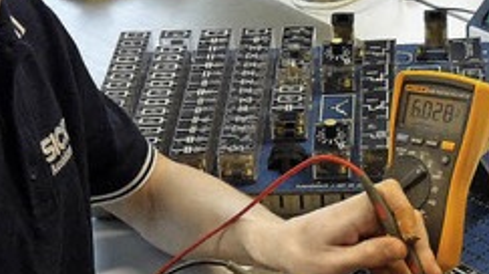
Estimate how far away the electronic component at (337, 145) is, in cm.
127.0
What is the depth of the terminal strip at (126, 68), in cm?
149.7
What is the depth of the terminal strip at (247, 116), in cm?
136.1
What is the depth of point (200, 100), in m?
1.396
